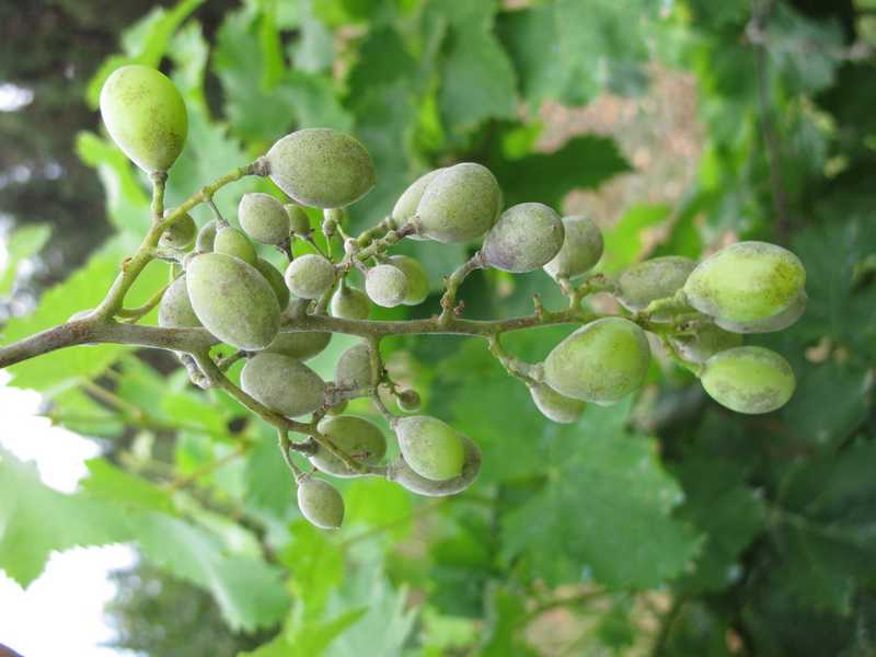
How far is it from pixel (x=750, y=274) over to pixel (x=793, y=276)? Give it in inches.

0.3 inches

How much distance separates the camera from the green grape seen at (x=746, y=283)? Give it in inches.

9.0 inches

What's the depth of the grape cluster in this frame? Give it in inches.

9.3 inches

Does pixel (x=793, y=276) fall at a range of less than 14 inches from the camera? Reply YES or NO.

YES

